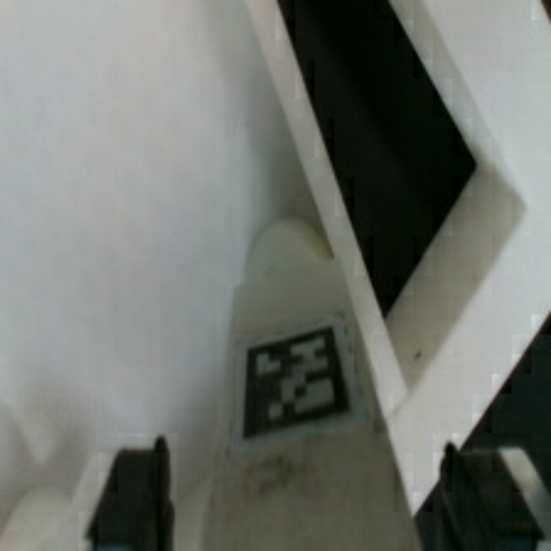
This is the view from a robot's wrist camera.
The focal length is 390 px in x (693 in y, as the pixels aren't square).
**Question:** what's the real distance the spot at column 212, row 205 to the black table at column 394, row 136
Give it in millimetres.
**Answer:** 61 mm

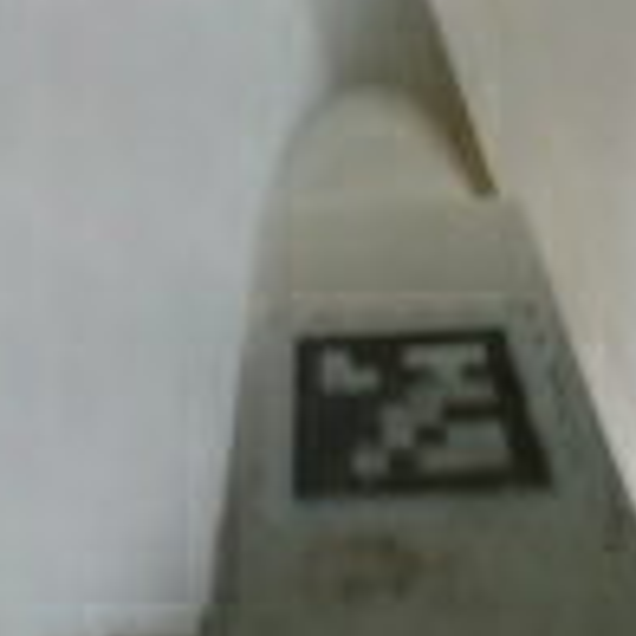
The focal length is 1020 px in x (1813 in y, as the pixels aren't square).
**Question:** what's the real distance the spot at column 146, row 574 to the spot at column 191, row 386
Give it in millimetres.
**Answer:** 18 mm

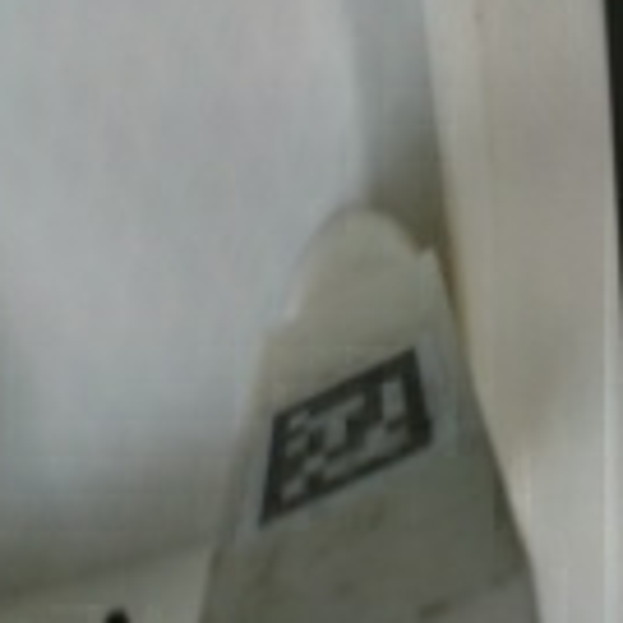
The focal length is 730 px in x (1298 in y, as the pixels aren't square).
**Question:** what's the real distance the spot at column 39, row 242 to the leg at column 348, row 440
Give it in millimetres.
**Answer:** 87 mm

